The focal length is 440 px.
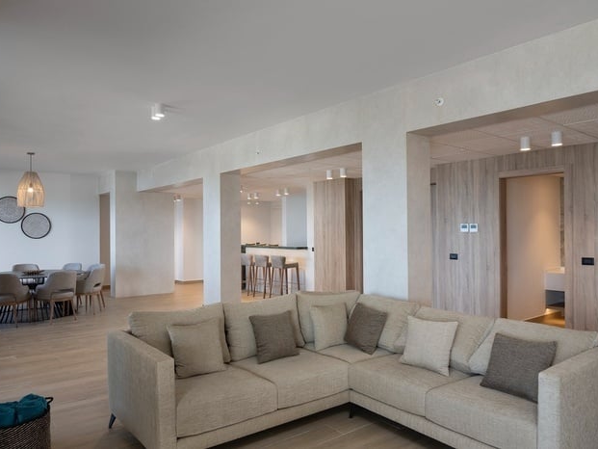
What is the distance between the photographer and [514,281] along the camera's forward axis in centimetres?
699

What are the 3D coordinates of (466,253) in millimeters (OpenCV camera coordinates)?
(2662, 467, 6999)

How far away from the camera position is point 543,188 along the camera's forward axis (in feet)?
25.2

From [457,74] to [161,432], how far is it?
3.52 meters

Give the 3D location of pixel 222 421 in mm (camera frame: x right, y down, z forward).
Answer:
(-489, 1264, 2799)

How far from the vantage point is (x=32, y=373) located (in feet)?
15.1

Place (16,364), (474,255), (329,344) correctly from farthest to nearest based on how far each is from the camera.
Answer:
(474,255)
(16,364)
(329,344)

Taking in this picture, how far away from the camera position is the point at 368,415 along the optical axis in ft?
11.5

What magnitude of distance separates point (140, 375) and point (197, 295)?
734 cm

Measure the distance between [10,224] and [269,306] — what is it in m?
8.28

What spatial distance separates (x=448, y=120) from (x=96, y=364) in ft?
14.7

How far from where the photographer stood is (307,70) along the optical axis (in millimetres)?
3861

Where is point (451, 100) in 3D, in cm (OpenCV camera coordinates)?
(132, -107, 381)

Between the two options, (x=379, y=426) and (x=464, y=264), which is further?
(x=464, y=264)

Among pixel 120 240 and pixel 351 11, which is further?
pixel 120 240

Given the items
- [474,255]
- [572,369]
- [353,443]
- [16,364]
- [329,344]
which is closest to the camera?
[572,369]

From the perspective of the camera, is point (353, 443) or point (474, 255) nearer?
point (353, 443)

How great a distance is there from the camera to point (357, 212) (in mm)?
9241

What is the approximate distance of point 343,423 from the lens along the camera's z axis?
3377 mm

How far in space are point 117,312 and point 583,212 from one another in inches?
297

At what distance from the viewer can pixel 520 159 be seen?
20.9 ft

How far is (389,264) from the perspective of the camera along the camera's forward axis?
14.1 feet

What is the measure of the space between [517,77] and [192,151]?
5.42 metres
